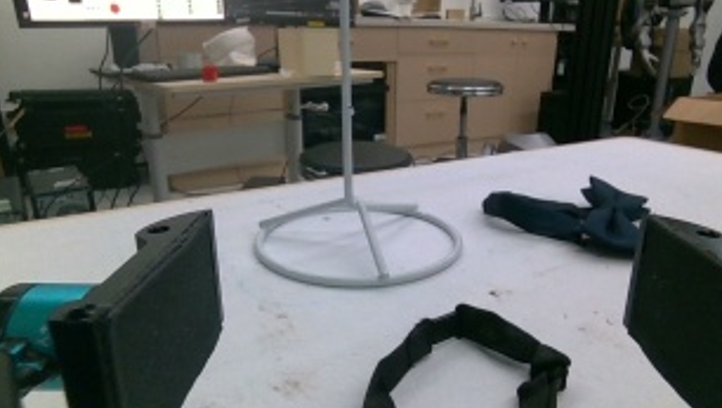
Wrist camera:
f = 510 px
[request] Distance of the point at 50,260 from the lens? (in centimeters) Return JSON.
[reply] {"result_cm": 32.3}
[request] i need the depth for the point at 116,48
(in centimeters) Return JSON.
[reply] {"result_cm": 165.2}
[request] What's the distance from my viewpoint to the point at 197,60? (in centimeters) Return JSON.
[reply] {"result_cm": 175.4}
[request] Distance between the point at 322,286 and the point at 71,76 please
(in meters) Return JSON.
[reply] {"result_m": 2.942}
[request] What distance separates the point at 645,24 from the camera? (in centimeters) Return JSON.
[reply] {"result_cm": 338.4}
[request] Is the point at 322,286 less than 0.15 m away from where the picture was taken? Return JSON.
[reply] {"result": false}
